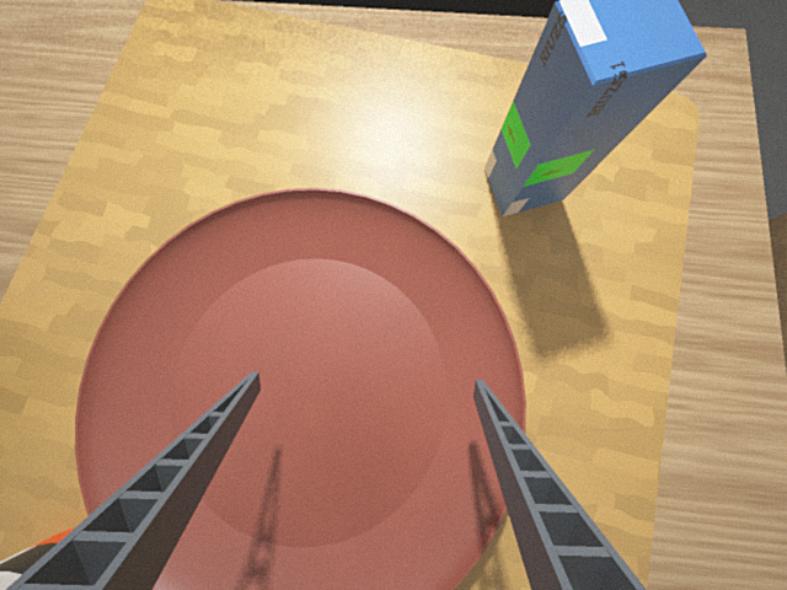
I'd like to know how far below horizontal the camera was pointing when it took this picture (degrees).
about 79°
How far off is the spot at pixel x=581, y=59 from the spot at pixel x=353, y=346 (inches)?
about 6 inches
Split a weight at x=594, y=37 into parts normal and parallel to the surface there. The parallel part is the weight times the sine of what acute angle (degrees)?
about 0°
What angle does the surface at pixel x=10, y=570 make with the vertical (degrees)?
about 0°
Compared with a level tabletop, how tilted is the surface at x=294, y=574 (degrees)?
about 20°
